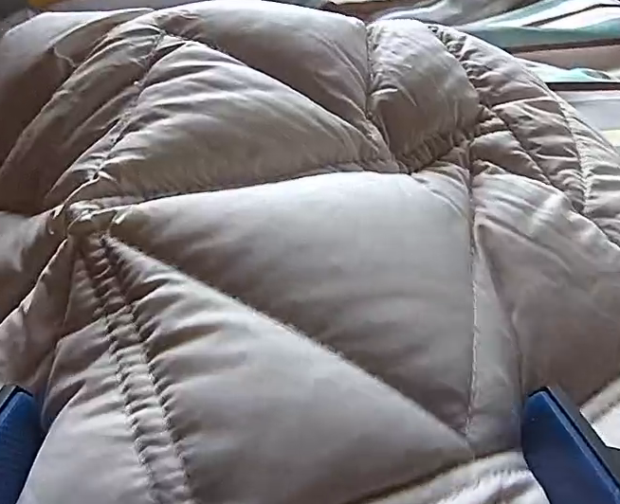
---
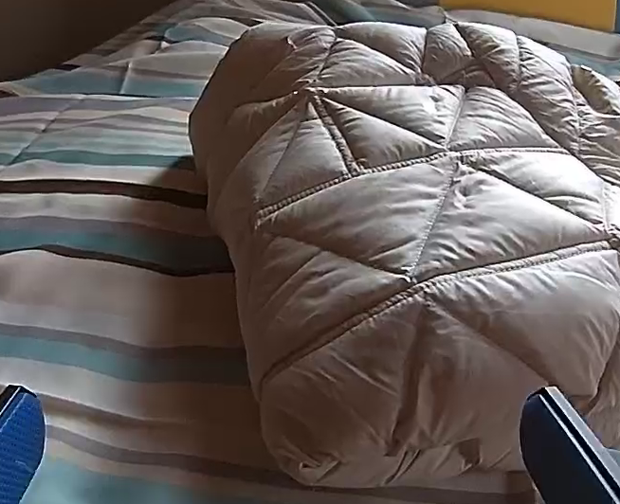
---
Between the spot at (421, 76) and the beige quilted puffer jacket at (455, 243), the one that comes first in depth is the beige quilted puffer jacket at (455, 243).
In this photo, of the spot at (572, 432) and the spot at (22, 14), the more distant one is the spot at (22, 14).
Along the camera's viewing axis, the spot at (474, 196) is 28.8 centimeters out.
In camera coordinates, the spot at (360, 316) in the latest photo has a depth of 24.9 centimeters.
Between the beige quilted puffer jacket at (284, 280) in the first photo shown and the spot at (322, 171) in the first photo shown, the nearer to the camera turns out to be the beige quilted puffer jacket at (284, 280) in the first photo shown.
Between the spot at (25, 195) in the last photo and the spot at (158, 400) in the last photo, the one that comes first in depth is the spot at (158, 400) in the last photo.
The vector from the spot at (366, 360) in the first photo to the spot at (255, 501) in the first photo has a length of 3.2 centimeters.
